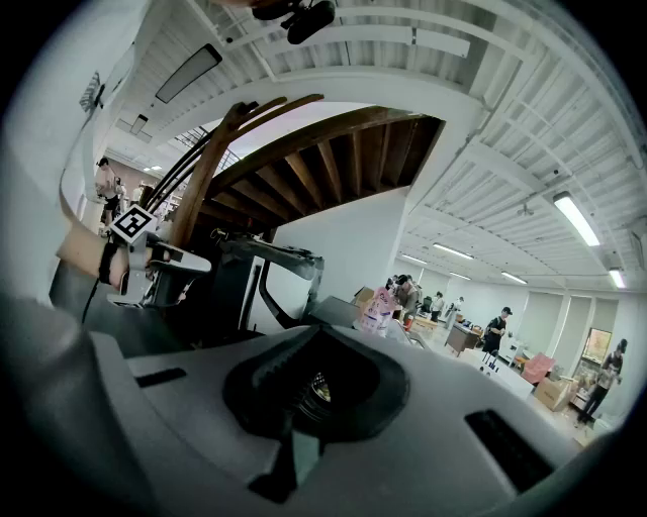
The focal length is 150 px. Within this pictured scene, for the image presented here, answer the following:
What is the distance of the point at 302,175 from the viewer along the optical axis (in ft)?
4.540

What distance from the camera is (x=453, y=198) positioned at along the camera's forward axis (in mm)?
1876

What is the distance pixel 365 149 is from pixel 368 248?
1.261m

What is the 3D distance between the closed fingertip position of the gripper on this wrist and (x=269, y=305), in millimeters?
919

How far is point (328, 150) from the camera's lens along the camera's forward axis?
3.911 ft

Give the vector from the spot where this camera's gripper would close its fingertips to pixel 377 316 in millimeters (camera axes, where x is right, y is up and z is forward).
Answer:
(282, -268, 600)

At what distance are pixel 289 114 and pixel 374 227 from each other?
5.554 feet

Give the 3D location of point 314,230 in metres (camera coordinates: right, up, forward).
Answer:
(-0.118, 0.334, 2.247)

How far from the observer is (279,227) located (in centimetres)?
237.5

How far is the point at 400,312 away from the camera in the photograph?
5.139ft

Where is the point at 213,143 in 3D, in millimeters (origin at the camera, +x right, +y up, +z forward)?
(-1029, 1033, 1064)

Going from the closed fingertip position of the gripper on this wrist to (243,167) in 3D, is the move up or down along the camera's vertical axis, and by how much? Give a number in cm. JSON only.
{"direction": "up", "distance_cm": 77.9}

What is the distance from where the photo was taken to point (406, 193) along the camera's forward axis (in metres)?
2.015

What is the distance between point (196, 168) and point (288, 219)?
1.388m

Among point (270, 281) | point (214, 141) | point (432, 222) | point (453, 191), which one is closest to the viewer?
point (270, 281)

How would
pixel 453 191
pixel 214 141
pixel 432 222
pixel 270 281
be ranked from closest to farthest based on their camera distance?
1. pixel 270 281
2. pixel 214 141
3. pixel 453 191
4. pixel 432 222

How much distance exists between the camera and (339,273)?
83.93 inches

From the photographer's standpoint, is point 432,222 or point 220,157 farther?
point 432,222

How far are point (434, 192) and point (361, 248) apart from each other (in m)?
1.507

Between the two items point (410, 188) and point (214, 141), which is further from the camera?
point (410, 188)

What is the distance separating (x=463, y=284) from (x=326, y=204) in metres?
6.071

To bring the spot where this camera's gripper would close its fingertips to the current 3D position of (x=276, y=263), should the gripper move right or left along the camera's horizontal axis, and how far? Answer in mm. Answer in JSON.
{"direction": "left", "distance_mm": 285}

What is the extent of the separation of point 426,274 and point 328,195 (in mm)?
5147

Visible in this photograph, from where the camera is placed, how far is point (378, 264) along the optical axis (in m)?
2.054

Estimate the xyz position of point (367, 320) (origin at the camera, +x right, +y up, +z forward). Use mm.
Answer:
(226, -343, 716)

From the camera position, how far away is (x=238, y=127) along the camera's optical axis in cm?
111.6

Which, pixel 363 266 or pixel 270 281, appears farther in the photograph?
pixel 363 266
